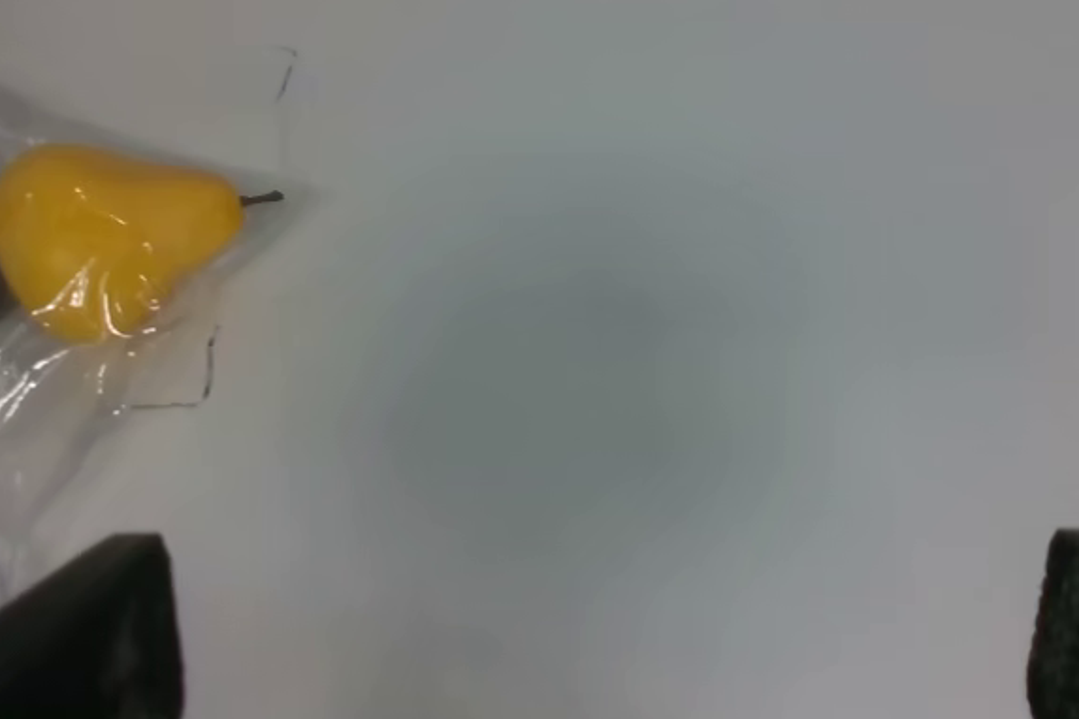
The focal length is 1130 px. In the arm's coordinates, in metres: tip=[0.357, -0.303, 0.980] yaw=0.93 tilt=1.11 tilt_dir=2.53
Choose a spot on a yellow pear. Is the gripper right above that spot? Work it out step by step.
Yellow pear: at (106, 232)
Going straight down, the gripper lands: below the picture
Error right in the picture ≈ -0.187 m
Error up in the picture ≈ 0.256 m
Picture right, in the arm's axes = (cos(yaw), sin(yaw)) = (cos(0.93), sin(0.93)) = (0.598, 0.802)
Picture up, in the arm's axes = (-sin(yaw), cos(yaw)) = (-0.802, 0.598)
Move = error right × picture right + error up × picture up = -0.187 × (0.598, 0.802) + 0.256 × (-0.802, 0.598) = (-0.317, 0.003) m
Target = tip + move = (0.357, -0.303) + (-0.317, 0.003) = (0.040, -0.300) m
Length of the move = √((-0.317)² + 0.003²) = 0.317 m
Lined up (within 0.02 m)? 0.317 ≥ 0.02, so no
